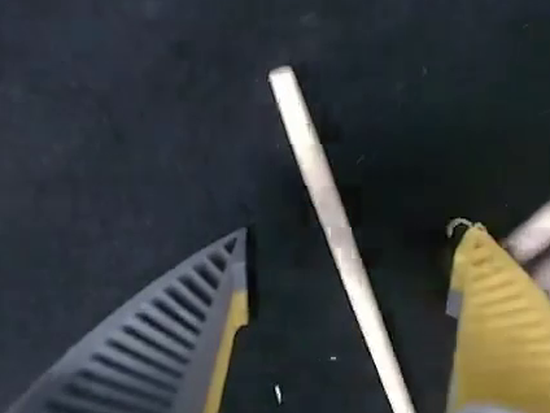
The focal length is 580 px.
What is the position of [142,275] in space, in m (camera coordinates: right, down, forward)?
(-0.034, 0.017, 0.151)

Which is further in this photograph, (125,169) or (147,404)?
(125,169)

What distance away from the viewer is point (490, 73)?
0.391ft

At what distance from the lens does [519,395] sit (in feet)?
0.284

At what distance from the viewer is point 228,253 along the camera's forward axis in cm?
12.1

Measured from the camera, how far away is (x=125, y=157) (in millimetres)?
134

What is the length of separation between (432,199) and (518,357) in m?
0.049

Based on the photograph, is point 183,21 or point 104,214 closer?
point 183,21

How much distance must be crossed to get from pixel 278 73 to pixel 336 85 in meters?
0.013

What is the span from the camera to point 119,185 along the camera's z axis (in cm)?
13.7

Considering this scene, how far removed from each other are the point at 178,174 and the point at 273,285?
0.124ft

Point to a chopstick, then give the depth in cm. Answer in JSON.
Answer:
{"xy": [322, 185], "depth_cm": 13.5}

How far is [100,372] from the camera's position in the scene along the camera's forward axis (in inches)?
3.64

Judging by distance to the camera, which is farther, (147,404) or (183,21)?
(183,21)

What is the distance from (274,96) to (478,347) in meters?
0.064

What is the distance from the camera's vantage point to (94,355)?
3.76 inches

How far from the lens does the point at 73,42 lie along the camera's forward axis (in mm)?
121

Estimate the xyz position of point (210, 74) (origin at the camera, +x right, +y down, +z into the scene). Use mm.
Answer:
(-14, -28, 122)
